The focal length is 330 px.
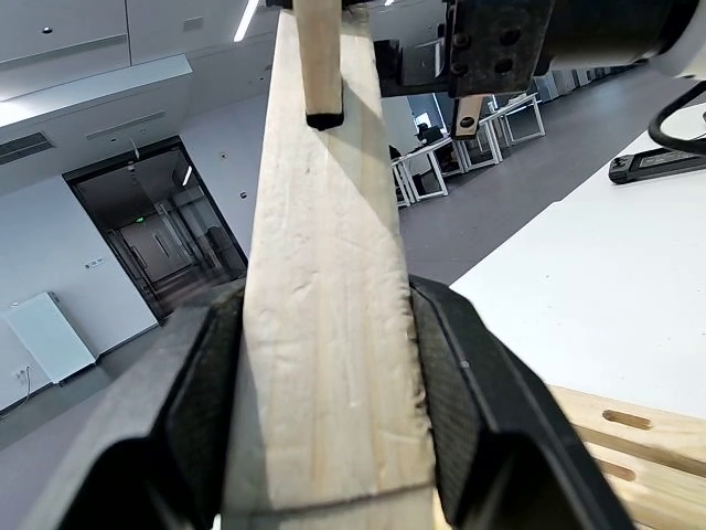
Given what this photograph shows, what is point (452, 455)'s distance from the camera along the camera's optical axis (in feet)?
0.197

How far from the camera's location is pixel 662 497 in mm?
174

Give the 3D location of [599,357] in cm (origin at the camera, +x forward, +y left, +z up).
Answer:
(30.8, -23.5, -7.6)

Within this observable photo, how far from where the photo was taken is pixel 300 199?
0.087m

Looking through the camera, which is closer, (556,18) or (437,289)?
(437,289)

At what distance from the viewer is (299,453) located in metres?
0.063

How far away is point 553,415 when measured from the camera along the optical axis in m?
0.053

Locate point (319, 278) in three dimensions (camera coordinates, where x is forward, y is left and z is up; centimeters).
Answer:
(7.8, 0.6, -0.1)

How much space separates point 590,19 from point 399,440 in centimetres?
18.1

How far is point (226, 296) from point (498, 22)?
13.6 cm

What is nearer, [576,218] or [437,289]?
[437,289]

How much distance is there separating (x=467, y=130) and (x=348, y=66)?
3.48 inches

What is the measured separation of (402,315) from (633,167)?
751mm

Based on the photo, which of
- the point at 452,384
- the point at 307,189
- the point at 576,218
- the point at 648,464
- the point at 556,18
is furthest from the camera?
the point at 576,218

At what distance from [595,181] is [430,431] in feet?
2.630

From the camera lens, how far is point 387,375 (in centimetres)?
7.0

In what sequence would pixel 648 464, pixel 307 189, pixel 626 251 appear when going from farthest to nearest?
pixel 626 251 → pixel 648 464 → pixel 307 189

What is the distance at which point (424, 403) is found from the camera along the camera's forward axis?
0.069 m

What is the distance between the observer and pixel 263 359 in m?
0.071

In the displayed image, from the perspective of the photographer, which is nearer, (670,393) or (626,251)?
(670,393)

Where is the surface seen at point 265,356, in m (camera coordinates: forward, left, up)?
(0.071, 0.017, -0.017)

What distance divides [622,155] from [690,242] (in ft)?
1.182

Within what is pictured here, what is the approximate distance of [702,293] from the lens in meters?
0.315
